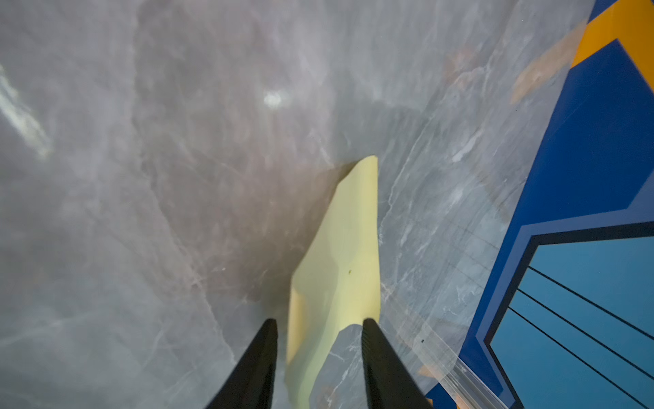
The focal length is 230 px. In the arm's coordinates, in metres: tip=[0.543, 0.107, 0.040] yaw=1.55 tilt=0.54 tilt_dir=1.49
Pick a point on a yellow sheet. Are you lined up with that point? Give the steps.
Yellow sheet: at (335, 283)
Where the gripper would land: (299, 293)
Gap right in the image ≈ 0.019 m
Gap up in the image ≈ -0.003 m
Image right, in the arm's axes = (cos(yaw), sin(yaw)) = (cos(1.55), sin(1.55)) = (0.021, 1.000)
Image up, in the arm's axes = (-sin(yaw), cos(yaw)) = (-1.000, 0.021)
Move = gap right × image right + gap up × image up = 0.019 × (0.021, 1.000) + (-0.003) × (-1.000, 0.021) = (0.003, 0.019) m
Goal = tip + move = (0.543, 0.107) + (0.003, 0.019) = (0.546, 0.126) m
Length of the move = √(0.003² + 0.019²) = 0.019 m
Lined up (within 0.02 m)? 0.019 < 0.02, so yes
